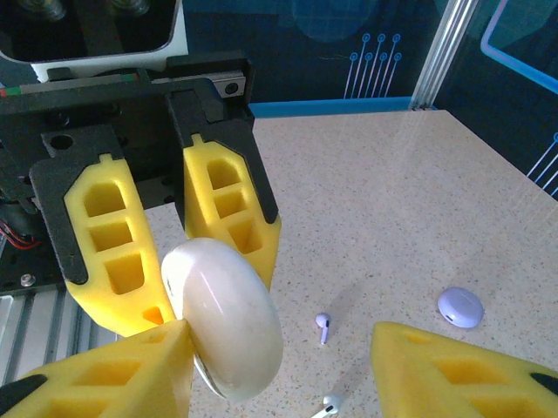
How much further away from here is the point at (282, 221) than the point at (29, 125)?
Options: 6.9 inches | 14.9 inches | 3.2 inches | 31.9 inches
14.9 inches
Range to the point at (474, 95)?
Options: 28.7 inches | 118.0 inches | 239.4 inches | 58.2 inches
28.7 inches
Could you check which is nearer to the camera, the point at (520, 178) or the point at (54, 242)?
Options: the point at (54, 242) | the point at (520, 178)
the point at (54, 242)
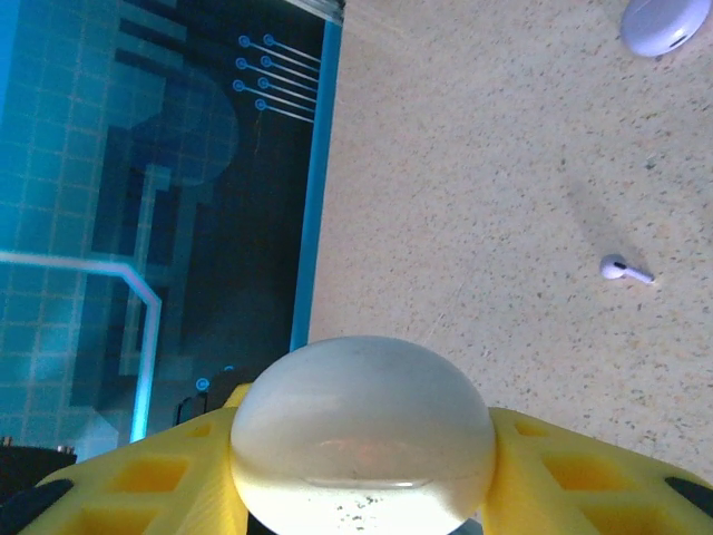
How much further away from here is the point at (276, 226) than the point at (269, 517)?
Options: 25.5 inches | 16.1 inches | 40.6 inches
25.5 inches
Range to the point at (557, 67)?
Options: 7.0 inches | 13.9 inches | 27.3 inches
13.9 inches
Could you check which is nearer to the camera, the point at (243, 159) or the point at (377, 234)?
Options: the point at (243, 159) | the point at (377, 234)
the point at (377, 234)
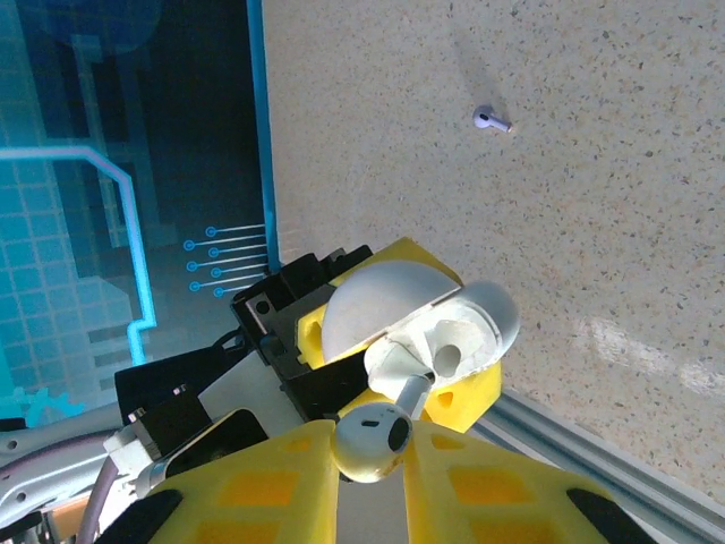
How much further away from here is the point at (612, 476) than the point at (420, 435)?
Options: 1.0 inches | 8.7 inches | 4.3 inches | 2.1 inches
8.7 inches
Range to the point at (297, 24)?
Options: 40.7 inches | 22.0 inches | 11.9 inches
22.0 inches
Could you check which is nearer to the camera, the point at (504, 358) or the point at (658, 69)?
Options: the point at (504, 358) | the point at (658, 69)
the point at (658, 69)
